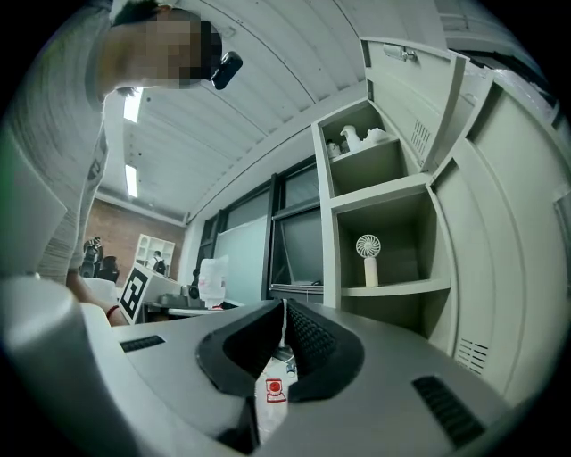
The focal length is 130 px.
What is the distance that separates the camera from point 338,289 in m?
0.290

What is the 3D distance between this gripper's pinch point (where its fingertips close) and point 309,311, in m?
0.030

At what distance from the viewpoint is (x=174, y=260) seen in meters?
3.183

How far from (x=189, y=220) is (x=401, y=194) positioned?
458.4 centimetres

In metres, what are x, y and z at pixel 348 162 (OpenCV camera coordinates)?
(0.231, -0.254, 0.450)

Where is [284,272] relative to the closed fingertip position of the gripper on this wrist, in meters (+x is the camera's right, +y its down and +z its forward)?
(-0.023, 0.411, 1.300)

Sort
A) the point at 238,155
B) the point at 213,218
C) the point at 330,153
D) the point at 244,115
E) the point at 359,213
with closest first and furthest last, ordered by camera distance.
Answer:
the point at 359,213
the point at 330,153
the point at 244,115
the point at 238,155
the point at 213,218

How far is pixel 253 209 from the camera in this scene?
2.191 m

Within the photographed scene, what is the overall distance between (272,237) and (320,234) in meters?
0.552

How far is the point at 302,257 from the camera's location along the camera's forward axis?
1329mm

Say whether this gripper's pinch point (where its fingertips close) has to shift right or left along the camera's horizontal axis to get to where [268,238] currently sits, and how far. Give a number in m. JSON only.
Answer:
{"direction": "left", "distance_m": 0.197}

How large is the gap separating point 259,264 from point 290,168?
1.366m

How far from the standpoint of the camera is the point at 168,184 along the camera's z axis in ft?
7.495

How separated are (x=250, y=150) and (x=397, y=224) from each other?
2.058m

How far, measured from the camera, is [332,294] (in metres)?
0.283

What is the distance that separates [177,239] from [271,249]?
11.980 feet

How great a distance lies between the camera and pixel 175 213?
3.506 metres

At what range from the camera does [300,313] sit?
8.9 centimetres

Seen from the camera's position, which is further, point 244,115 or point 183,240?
point 183,240

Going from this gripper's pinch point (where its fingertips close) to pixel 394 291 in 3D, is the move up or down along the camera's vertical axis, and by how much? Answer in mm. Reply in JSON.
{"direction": "down", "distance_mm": 89}

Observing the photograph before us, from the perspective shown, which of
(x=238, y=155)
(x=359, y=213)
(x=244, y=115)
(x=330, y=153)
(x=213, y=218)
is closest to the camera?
(x=359, y=213)

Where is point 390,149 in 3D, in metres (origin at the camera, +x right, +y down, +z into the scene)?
(0.368, -0.285, 0.369)

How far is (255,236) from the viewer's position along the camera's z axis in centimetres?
186.2

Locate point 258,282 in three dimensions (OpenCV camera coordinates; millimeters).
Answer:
(-350, 648, 1564)

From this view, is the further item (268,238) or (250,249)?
(250,249)

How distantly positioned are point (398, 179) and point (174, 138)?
249.9 cm

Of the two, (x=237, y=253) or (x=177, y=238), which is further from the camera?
(x=177, y=238)
